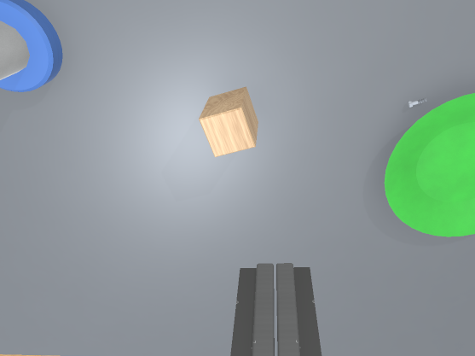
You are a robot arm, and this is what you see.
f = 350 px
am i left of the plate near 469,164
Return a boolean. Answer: true
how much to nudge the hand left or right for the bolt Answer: right: 5.9 in
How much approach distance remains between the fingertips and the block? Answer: 7.9 in
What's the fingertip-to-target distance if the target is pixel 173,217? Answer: 13.6 in
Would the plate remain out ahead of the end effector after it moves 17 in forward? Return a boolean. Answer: false
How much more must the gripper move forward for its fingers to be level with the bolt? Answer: 10.0 in
